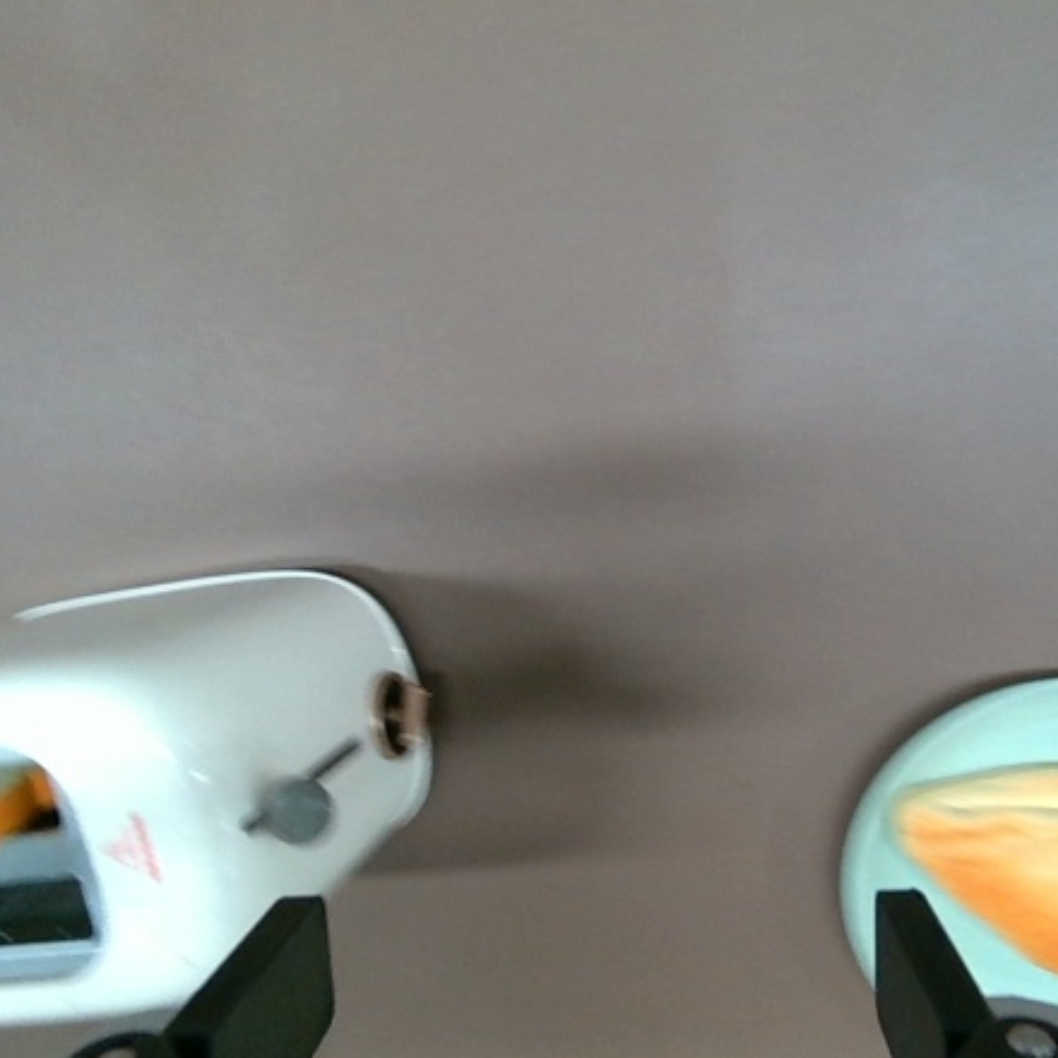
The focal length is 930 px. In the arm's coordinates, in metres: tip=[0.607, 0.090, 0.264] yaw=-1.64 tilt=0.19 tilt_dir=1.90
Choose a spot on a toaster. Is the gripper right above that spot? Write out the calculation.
Toaster: pixel (155, 712)
Where the gripper would land: (753, 567)
Offset right in the image ≈ -0.183 m
Offset up in the image ≈ -0.020 m
Image right, in the arm's axes = (cos(yaw), sin(yaw)) = (cos(-1.64), sin(-1.64)) = (-0.069, -0.998)
Image up, in the arm's axes = (-sin(yaw), cos(yaw)) = (0.998, -0.069)
Move = offset right * image right + offset up * image up = -0.183 * (-0.069, -0.998) + (-0.020) * (0.998, -0.069) = (-0.007, 0.184) m
Goal = tip + move = (0.607, 0.090) + (-0.007, 0.184) = (0.600, 0.274) m
Distance to move = sqrt((-0.007)^2 + 0.184^2) = 0.184 m
Lined up (within 0.02 m)? 0.184 >= 0.02, so no
